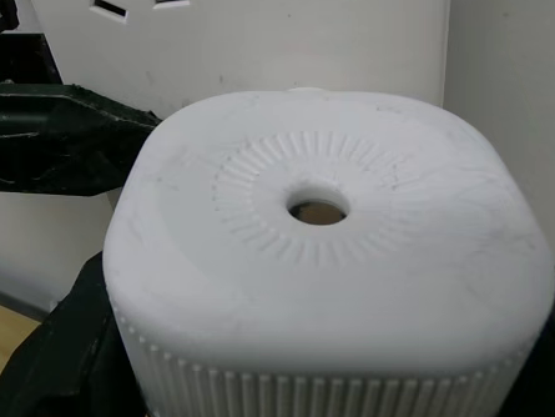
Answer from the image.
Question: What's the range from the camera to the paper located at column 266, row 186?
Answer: I can't see the paper here.

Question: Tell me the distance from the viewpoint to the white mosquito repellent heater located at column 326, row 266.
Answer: roughly 6.0 centimeters

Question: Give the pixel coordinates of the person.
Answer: I can't find the person in this picture.

